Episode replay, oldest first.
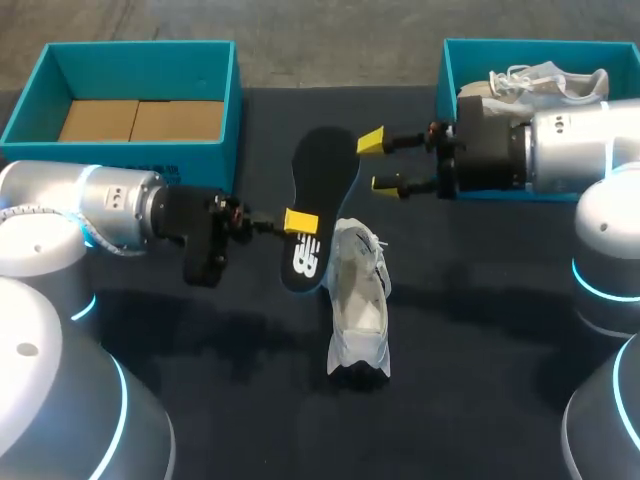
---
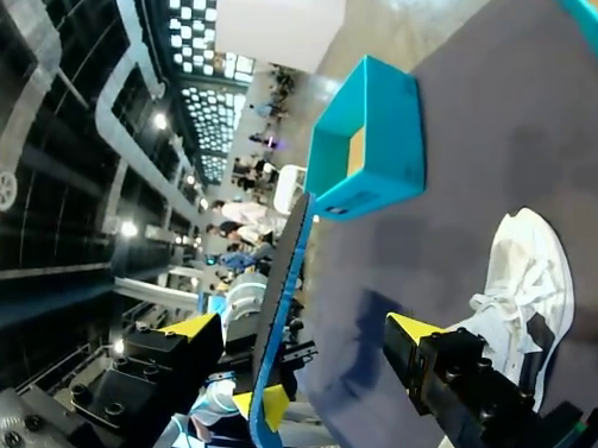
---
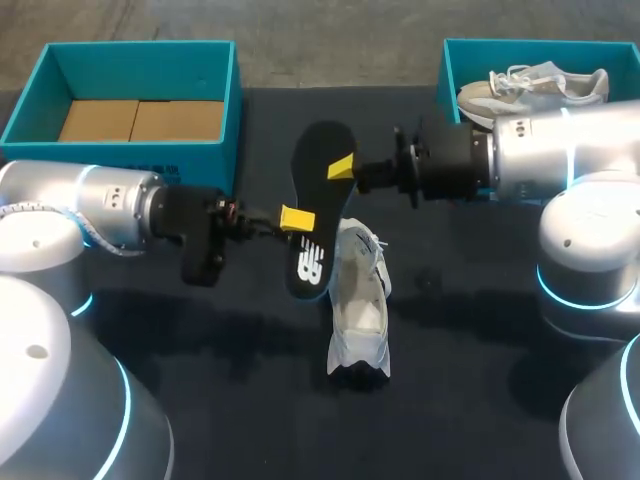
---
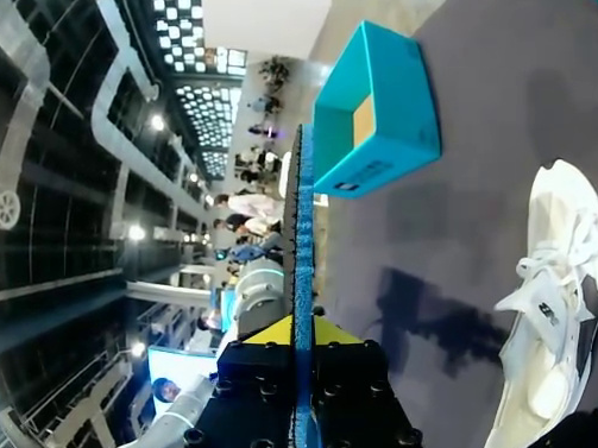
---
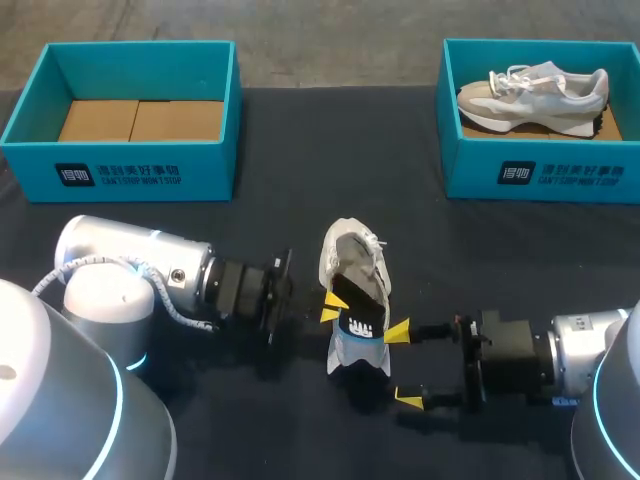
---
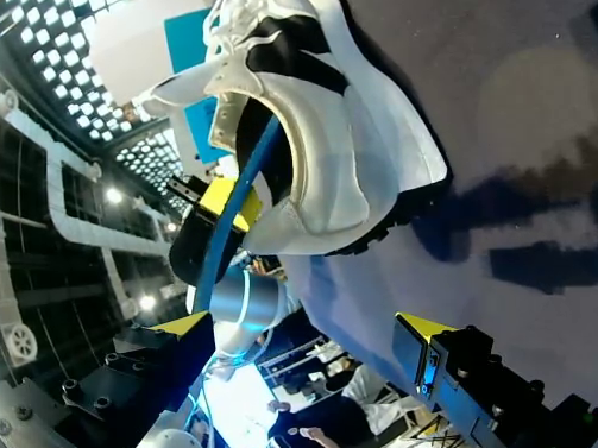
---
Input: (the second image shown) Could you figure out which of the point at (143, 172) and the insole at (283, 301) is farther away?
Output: Out of the point at (143, 172) and the insole at (283, 301), the one further from the camera is the point at (143, 172).
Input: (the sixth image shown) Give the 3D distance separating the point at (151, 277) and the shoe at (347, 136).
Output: The straight-line distance between the point at (151, 277) and the shoe at (347, 136) is 7.47 m.
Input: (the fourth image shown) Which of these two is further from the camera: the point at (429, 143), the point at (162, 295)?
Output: Measured from the camera, the farther of the point at (429, 143) and the point at (162, 295) is the point at (162, 295).
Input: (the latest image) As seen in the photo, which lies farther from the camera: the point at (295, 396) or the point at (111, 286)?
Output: Of the pair the point at (295, 396) and the point at (111, 286), the one farther out is the point at (111, 286).
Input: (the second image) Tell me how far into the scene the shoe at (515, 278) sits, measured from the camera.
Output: The shoe at (515, 278) is at a depth of 0.16 m.
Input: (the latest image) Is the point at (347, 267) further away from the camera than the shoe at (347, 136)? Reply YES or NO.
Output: YES
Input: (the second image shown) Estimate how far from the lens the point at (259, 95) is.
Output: The point at (259, 95) lies at roughly 5.99 m from the camera.
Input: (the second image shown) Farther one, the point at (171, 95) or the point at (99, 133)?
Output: Checking the point at (171, 95) against the point at (99, 133), the farther from the camera turns out to be the point at (171, 95).
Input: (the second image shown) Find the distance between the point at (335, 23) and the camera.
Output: Relative to the camera, the point at (335, 23) sits at a depth of 3.70 m.
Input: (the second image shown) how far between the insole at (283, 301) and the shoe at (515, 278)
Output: Going straight from the insole at (283, 301) to the shoe at (515, 278) covers 0.20 m.
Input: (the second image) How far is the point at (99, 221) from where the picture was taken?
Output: The point at (99, 221) appears at a camera distance of 4.35 m.
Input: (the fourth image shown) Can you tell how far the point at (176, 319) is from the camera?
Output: The point at (176, 319) sits 5.80 m from the camera.
